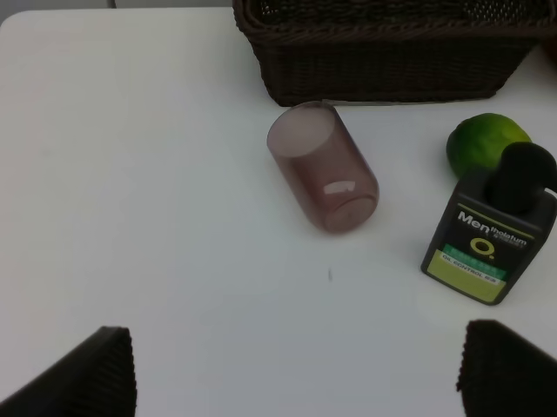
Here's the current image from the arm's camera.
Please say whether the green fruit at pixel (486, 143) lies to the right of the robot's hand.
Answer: Yes
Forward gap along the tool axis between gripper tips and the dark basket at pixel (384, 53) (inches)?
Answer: 15.2 in
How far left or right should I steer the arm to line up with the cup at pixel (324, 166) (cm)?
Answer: 3.0 cm right
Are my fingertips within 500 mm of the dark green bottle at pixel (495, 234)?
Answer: Yes
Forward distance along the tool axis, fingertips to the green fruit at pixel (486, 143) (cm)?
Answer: 32.3 cm
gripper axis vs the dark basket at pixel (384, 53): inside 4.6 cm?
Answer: No
